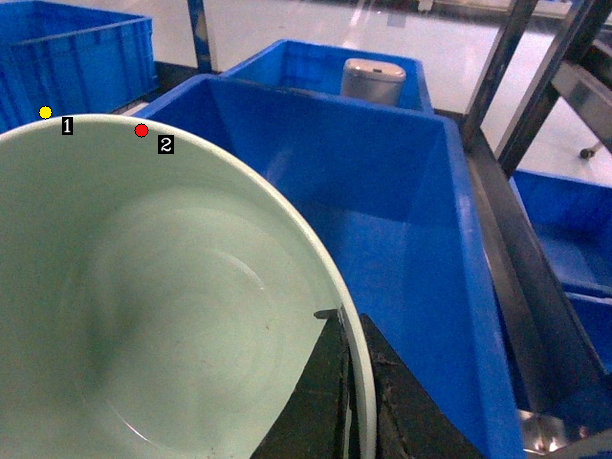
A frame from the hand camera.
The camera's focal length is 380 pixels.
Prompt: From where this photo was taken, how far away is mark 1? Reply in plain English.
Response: About 65.8 cm from the camera.

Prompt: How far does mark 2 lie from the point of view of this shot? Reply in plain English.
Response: It's roughly 7.7 cm from the lens.

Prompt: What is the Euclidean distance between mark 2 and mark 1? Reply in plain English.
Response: Close to 74.8 cm.

